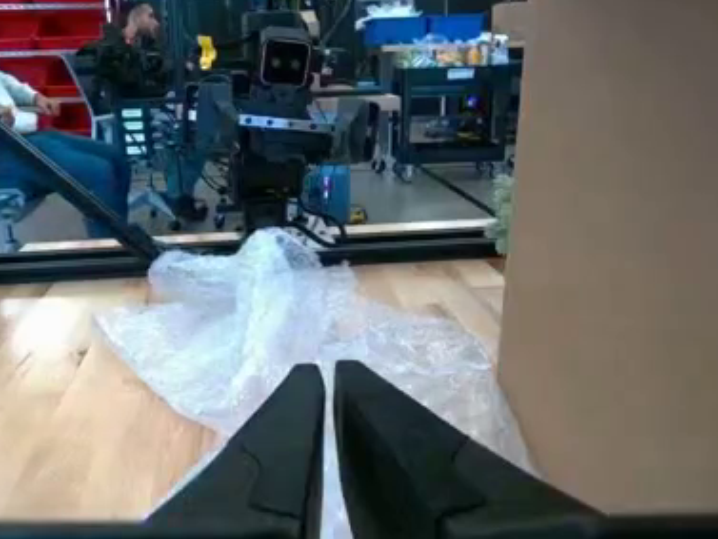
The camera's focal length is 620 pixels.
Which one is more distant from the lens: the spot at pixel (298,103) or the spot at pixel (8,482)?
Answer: the spot at pixel (298,103)
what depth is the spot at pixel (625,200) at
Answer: 7.0 inches
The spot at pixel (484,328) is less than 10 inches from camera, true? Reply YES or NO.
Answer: NO
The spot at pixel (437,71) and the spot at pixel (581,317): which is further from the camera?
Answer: the spot at pixel (437,71)
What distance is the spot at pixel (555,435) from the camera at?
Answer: 8.5 inches
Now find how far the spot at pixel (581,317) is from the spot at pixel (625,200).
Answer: 1.5 inches
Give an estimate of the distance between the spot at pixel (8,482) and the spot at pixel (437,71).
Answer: 141.6 inches
